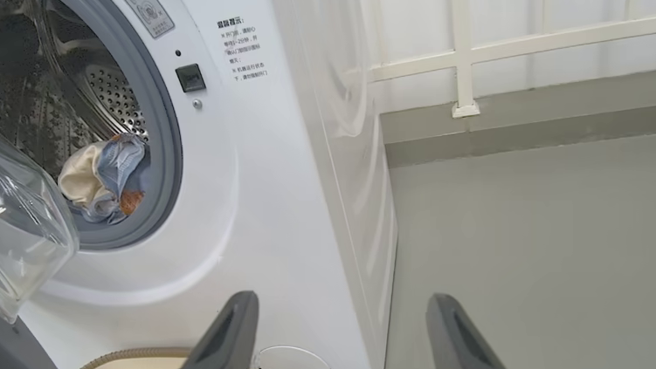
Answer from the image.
| camera range to the spot at pixel (417, 146) | 102.7 cm |
| farther from viewpoint the spot at pixel (119, 298) vs the spot at pixel (401, 193) | the spot at pixel (401, 193) |
| Euclidean the spot at pixel (557, 229)–the spot at pixel (119, 298) | 71.4 cm |
| the spot at pixel (557, 229) distance to camera | 75.2 cm |
| the spot at pixel (196, 26) distance to camera | 34.6 cm |
| the spot at pixel (463, 123) depth from viewpoint | 103.2 cm |
| the spot at pixel (452, 256) z distance from camera | 74.4 cm |
| distance between the spot at pixel (401, 193) and the spot at pixel (417, 146) | 12.2 cm |
